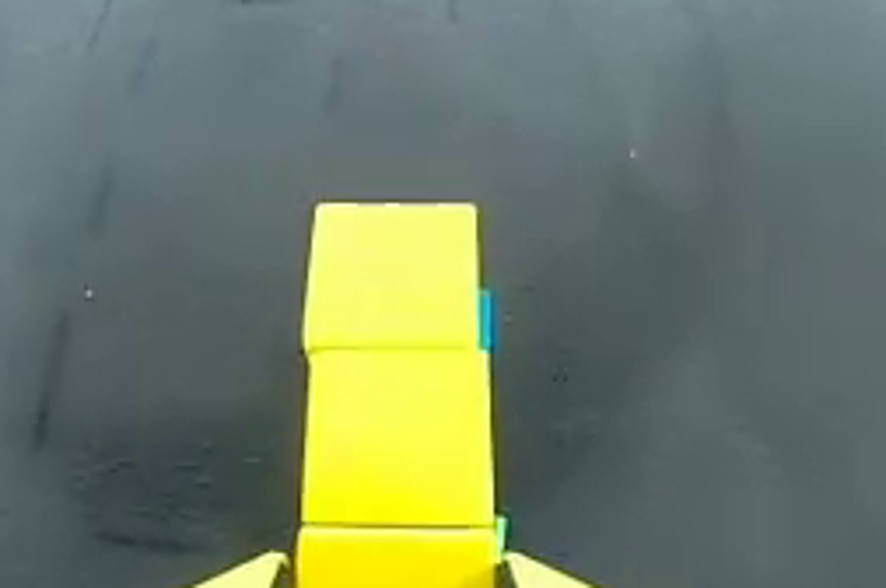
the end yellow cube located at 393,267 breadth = 3.0 centimeters
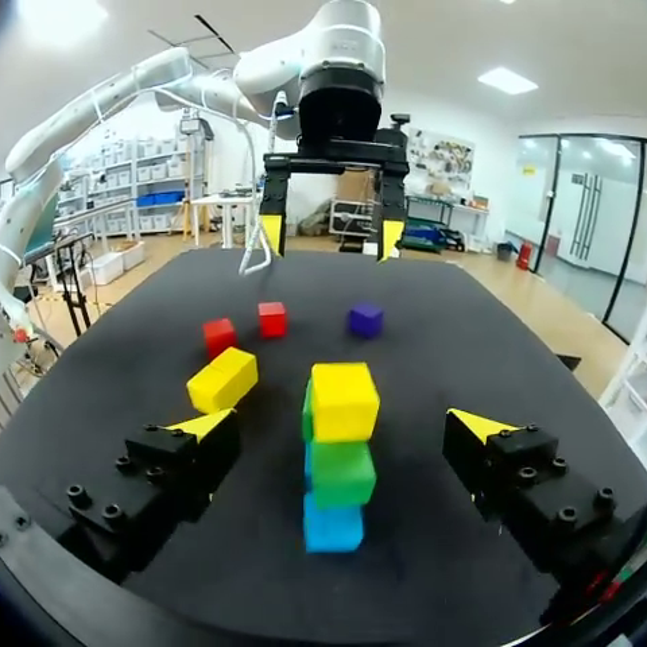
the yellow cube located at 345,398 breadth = 3.1 centimeters
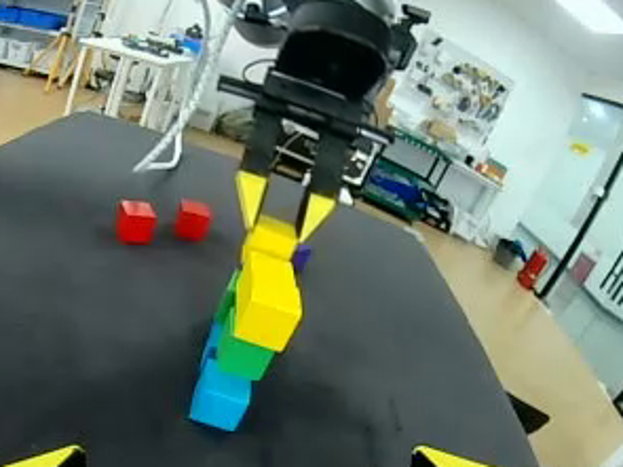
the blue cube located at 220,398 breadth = 3.1 centimeters
